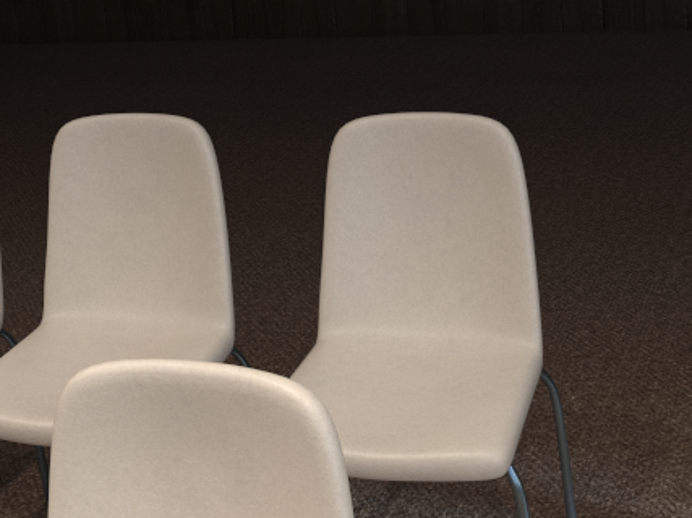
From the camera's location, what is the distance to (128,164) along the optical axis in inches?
116

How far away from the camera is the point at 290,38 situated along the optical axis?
8.23 m

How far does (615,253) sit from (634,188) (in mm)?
652

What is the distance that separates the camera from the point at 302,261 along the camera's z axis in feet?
15.2

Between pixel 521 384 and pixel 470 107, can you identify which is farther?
pixel 470 107

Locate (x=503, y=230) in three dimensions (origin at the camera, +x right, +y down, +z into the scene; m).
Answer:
(0.29, -0.06, 2.72)

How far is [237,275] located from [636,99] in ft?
8.04

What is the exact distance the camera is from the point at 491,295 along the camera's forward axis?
2.76m

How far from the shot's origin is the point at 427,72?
7.10 metres

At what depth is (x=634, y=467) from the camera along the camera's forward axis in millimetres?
3267

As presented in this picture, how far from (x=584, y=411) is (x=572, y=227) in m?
1.33

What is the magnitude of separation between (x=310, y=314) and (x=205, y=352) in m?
1.41

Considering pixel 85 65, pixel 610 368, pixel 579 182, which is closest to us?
pixel 610 368

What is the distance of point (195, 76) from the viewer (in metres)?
7.44

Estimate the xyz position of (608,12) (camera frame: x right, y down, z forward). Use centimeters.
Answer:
(139, -132, 762)

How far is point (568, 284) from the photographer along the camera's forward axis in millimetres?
4303

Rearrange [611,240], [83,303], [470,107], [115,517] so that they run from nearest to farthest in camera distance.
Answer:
[115,517]
[83,303]
[611,240]
[470,107]

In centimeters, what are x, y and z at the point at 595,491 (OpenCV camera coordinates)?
(52, 48, 318)

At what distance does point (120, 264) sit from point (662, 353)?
1.53 metres

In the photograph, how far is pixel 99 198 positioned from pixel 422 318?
0.73 m

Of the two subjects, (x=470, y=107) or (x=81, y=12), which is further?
(x=81, y=12)

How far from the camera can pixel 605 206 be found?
4943 millimetres
